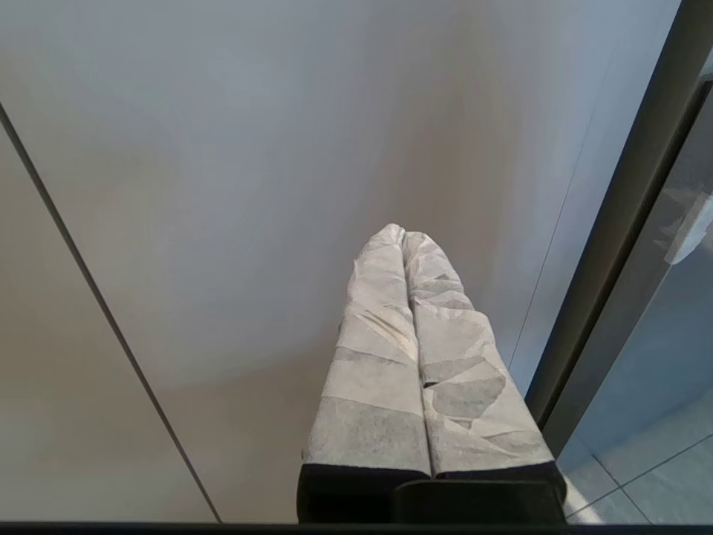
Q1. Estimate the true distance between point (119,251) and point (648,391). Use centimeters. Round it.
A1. They're about 87 cm apart.

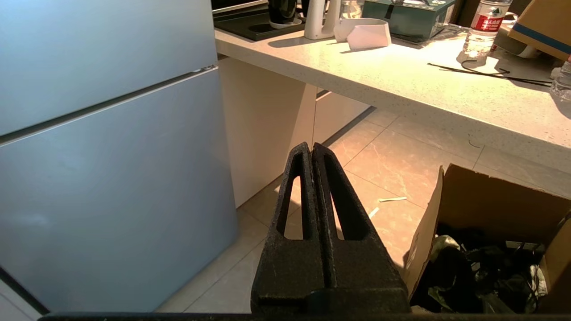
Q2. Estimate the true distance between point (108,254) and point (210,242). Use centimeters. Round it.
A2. They're about 38 cm apart.

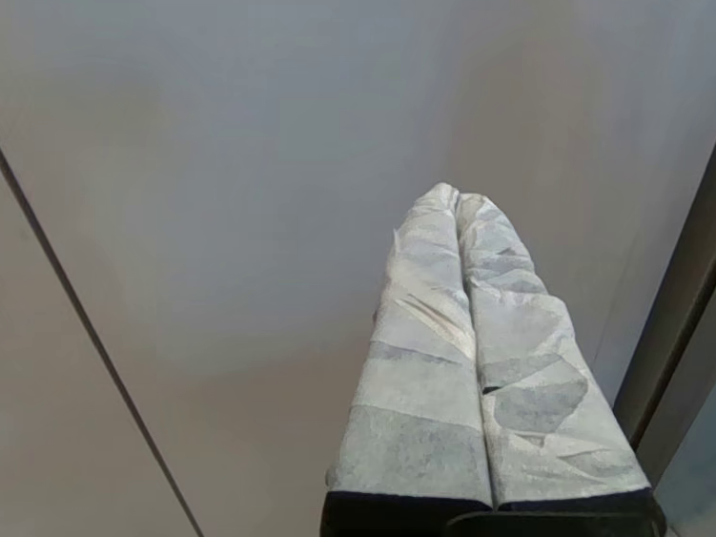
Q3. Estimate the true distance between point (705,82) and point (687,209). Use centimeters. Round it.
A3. They're about 15 cm apart.

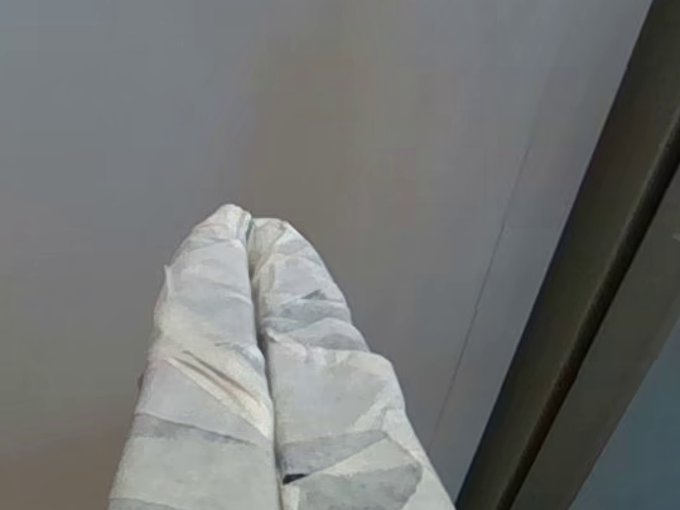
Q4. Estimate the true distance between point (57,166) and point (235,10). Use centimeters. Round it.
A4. They're about 11 cm apart.

